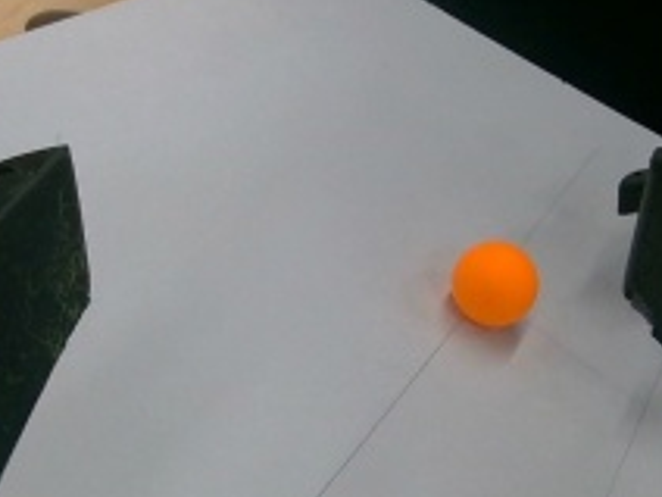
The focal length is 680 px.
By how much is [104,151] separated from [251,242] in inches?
3.64

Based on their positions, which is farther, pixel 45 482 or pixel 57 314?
pixel 45 482

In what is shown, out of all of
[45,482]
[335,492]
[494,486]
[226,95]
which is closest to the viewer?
[45,482]

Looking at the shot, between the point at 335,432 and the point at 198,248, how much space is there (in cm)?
10.8

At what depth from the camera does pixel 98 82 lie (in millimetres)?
382

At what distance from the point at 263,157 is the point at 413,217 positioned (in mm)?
89

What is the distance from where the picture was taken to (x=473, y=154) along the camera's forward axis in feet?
1.41

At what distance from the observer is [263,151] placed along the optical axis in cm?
37.7

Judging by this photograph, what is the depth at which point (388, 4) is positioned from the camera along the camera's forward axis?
21.45 inches

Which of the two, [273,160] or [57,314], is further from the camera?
[273,160]

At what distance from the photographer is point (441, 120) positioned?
449 mm

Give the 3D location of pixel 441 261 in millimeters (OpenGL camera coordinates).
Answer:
(58, -6, -357)

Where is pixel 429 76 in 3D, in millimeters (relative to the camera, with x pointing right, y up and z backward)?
(70, 122, -483)

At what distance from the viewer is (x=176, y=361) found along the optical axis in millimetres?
274

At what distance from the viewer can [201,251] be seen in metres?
0.32

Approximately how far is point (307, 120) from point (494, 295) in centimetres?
16.6

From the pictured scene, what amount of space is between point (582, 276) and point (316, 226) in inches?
5.98

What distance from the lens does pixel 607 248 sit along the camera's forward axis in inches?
15.82

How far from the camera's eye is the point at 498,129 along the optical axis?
459 mm

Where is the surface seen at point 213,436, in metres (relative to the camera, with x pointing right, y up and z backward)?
(-0.045, -0.071, -0.258)

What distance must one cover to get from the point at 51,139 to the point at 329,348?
0.586 ft

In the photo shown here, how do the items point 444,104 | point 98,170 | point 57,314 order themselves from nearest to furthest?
point 57,314, point 98,170, point 444,104

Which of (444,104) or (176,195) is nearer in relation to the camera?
(176,195)
